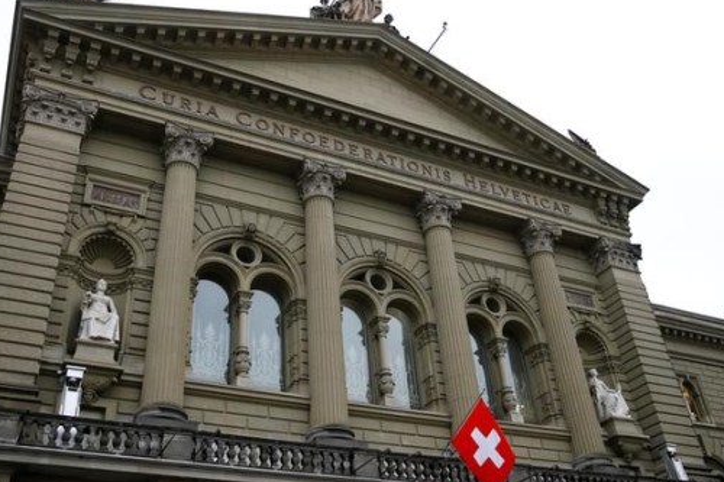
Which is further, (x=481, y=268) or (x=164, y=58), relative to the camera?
(x=481, y=268)

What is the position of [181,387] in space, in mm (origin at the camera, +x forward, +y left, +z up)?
(16355, 4102, -3326)

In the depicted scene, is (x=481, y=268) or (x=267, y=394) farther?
(x=481, y=268)

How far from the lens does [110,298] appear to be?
17.2m

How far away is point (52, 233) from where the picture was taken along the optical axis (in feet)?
54.7

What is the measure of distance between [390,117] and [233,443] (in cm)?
1222

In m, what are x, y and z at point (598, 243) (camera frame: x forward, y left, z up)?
(27.04, -8.69, -0.11)

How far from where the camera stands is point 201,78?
68.4ft

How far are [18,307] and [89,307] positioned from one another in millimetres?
1662

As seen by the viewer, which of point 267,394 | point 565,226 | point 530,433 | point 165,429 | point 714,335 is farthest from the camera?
point 714,335

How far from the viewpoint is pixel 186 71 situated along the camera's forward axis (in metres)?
20.6

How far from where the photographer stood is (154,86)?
2042cm

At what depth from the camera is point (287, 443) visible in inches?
609

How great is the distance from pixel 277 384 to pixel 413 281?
5.68 meters

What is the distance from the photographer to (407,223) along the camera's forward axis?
23.7 metres

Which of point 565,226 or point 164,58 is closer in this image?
point 164,58

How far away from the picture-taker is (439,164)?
24.7 m

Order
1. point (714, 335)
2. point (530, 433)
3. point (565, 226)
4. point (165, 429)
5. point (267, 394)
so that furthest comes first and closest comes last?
point (714, 335) > point (565, 226) > point (530, 433) > point (267, 394) > point (165, 429)

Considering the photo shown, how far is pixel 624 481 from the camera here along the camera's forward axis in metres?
19.6

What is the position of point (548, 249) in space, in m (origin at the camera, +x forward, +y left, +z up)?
(25.13, -6.36, -0.30)

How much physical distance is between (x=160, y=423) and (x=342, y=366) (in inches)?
204

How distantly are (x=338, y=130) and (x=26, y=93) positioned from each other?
362 inches

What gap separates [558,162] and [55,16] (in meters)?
17.7
